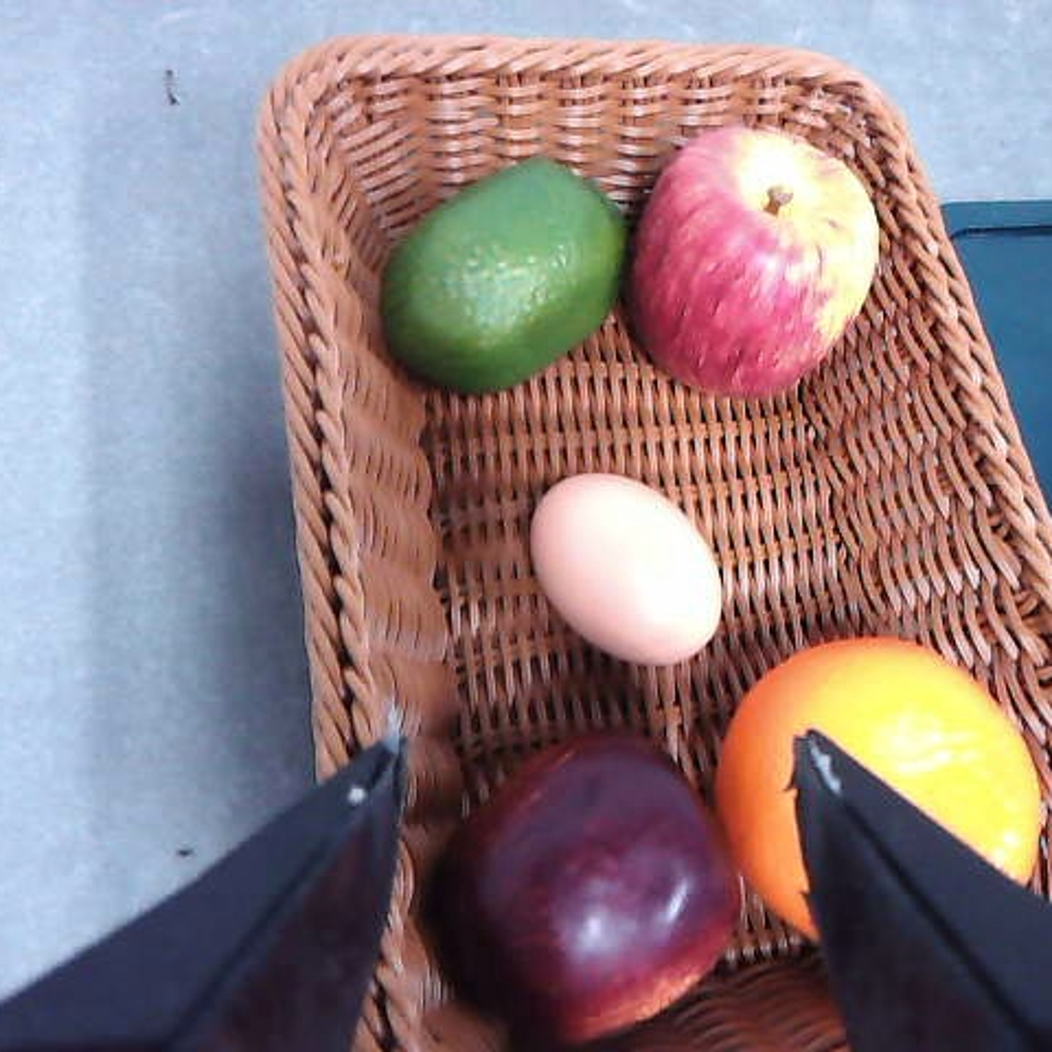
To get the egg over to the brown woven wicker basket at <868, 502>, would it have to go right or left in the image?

right

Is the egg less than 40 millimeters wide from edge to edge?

nope

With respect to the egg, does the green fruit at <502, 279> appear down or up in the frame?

up

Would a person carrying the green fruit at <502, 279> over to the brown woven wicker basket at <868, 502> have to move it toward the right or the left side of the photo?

right

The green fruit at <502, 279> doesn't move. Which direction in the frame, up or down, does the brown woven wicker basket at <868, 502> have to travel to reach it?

up

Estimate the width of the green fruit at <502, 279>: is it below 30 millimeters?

nope

